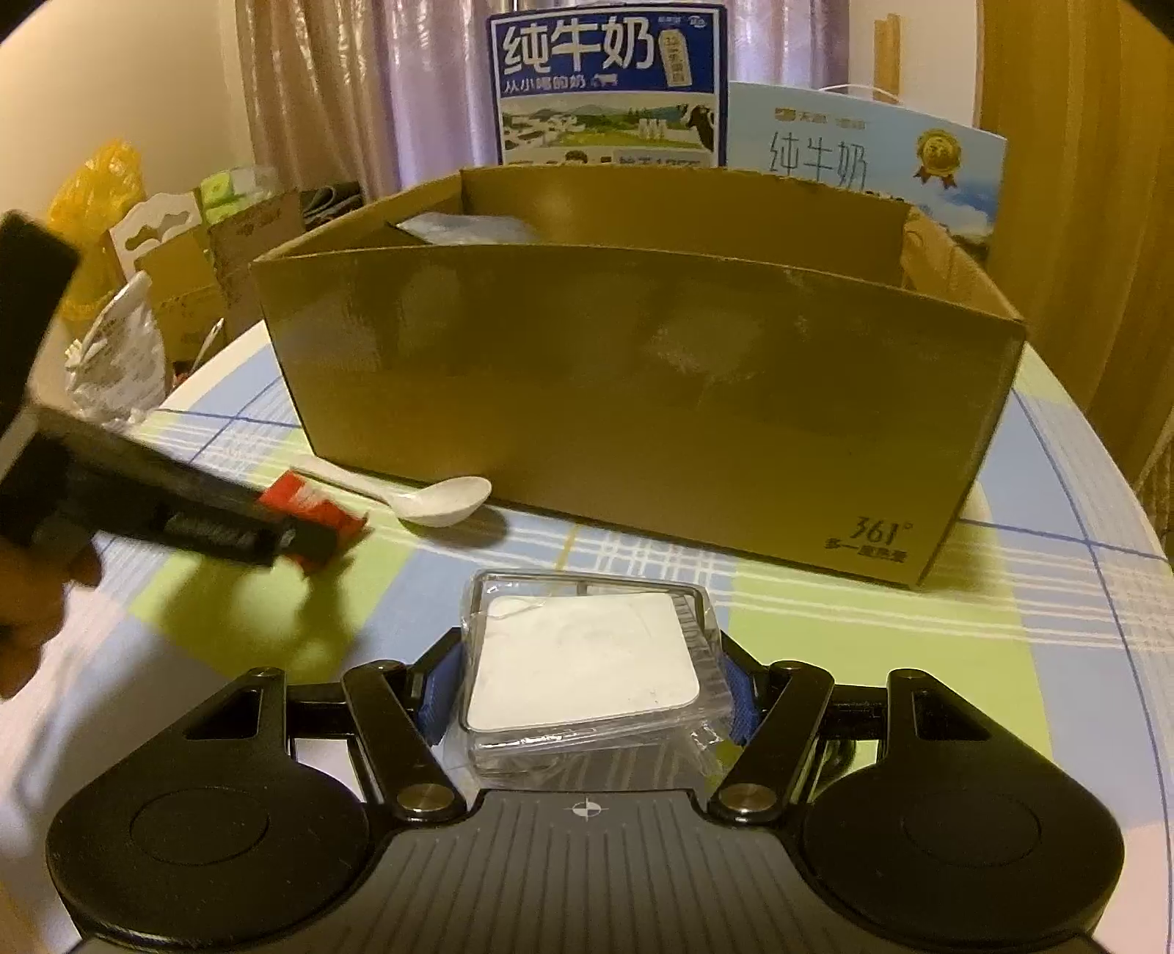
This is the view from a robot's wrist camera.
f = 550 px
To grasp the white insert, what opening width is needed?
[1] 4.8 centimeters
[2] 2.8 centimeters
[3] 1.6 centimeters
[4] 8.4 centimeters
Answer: [1]
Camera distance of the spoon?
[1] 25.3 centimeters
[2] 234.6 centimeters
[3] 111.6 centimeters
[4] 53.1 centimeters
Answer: [1]
